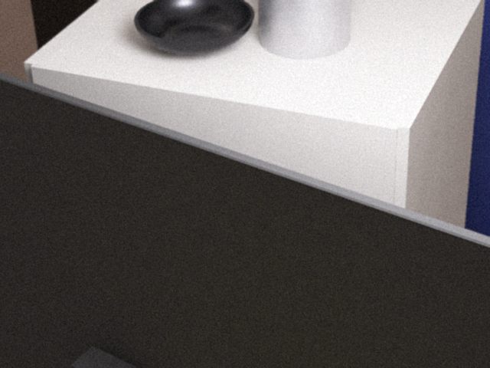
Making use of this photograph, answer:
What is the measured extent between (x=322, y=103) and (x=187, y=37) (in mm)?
157

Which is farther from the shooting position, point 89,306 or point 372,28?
point 372,28

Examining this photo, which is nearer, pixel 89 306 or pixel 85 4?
pixel 89 306

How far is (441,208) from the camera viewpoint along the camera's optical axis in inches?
39.76

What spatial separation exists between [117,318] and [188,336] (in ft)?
0.222

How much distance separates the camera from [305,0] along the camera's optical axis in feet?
2.913

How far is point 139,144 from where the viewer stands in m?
0.701

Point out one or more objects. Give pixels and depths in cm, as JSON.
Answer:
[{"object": "bowl", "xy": [194, 24], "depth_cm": 97.1}]

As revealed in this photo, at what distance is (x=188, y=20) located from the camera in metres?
0.975

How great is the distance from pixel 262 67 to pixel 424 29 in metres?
0.152

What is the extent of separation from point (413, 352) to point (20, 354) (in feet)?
1.291

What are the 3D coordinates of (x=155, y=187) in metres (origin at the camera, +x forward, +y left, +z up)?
(0.712, 0.057, -0.002)

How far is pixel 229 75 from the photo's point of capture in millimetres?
899

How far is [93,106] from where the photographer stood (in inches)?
28.20

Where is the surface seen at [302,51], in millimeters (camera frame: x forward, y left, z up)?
(913, -47, 108)

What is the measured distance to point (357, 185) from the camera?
0.860 m

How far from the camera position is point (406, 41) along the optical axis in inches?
36.96
